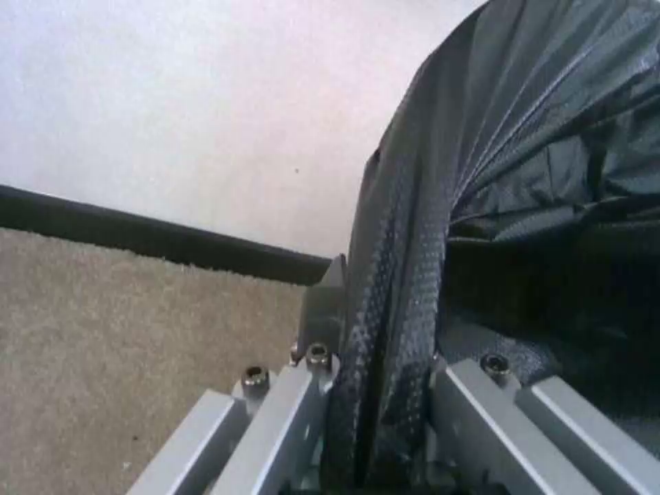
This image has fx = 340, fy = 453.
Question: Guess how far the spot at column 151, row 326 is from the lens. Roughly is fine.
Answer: 18 inches

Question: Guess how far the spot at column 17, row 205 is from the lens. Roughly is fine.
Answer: 17 inches

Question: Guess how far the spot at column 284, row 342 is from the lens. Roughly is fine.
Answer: 20 inches

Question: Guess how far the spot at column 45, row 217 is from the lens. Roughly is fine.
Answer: 18 inches

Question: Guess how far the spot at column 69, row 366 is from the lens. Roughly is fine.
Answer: 15 inches

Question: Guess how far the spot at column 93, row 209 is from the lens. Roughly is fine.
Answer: 18 inches

